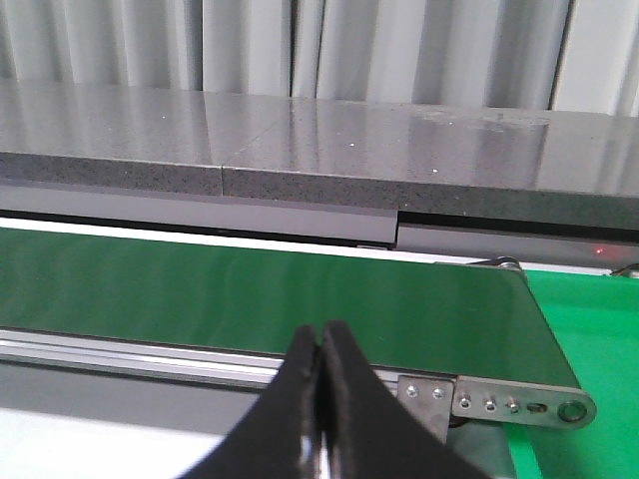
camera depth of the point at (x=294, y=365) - 9.2 centimeters
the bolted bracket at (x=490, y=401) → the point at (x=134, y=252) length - 31.6 centimeters
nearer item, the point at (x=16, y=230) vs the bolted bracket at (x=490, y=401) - The bolted bracket at (x=490, y=401)
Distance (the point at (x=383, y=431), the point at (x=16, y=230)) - 50.5 centimeters
